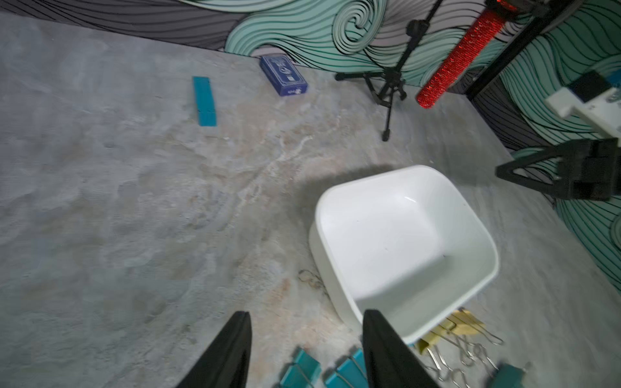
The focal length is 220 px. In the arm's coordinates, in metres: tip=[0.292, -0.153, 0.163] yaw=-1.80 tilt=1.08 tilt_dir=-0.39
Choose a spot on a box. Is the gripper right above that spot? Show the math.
Box: pixel (403, 235)
Where the gripper would land: (263, 338)
Error right in the image ≈ 0.201 m
Error up in the image ≈ 0.130 m
Image right, in the arm's axes = (cos(yaw), sin(yaw)) = (cos(-1.80), sin(-1.80)) = (-0.227, -0.974)
Image up, in the arm's axes = (-sin(yaw), cos(yaw)) = (0.974, -0.227)
Move = error right * image right + error up * image up = 0.201 * (-0.227, -0.974) + 0.130 * (0.974, -0.227) = (0.081, -0.225) m
Goal = tip + move = (0.292, -0.153) + (0.081, -0.225) = (0.373, -0.378) m
Length of the move = sqrt(0.081^2 + (-0.225)^2) = 0.239 m
Lined up (within 0.02 m)? 0.239 >= 0.02, so no
